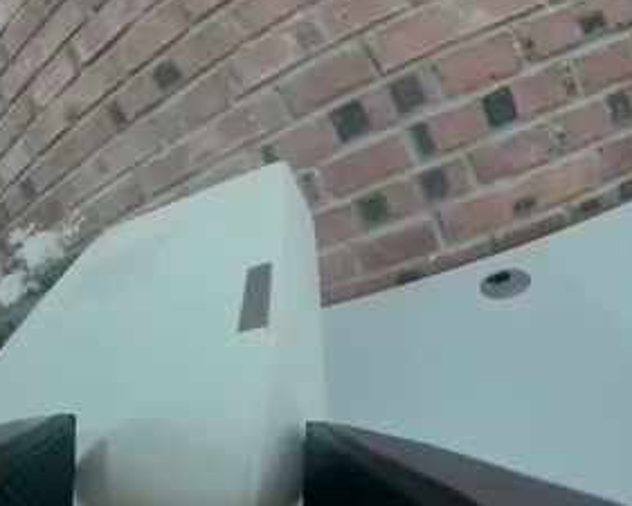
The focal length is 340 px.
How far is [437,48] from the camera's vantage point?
39.3 centimetres

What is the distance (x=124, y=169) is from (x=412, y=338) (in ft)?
1.537

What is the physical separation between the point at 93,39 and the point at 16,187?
0.338m

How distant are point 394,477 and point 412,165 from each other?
43.2cm

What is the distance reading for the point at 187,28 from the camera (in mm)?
383

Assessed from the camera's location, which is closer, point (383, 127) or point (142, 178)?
point (383, 127)

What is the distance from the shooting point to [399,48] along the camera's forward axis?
395 millimetres

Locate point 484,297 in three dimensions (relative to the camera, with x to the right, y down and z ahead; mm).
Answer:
(199, 50, 412)

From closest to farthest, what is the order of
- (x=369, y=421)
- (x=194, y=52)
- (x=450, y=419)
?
(x=450, y=419)
(x=369, y=421)
(x=194, y=52)

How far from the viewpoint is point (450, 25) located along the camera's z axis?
1.253ft

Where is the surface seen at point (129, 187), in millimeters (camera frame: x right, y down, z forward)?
(-287, -108, 475)

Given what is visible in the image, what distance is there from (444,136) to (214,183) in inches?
12.17

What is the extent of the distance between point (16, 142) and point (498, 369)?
78.2 centimetres

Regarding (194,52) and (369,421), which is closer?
(369,421)

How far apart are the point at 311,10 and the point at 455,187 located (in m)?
0.281

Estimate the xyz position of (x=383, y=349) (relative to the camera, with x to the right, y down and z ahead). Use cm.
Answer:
(8.1, 11.0, 40.7)

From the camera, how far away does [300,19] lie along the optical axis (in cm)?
38.2

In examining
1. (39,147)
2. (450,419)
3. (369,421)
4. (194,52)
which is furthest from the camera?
(39,147)

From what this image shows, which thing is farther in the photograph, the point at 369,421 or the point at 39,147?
the point at 39,147

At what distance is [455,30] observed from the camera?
384mm

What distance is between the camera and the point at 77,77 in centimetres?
40.3

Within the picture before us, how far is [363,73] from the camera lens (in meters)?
0.408

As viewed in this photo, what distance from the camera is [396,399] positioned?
33.7cm
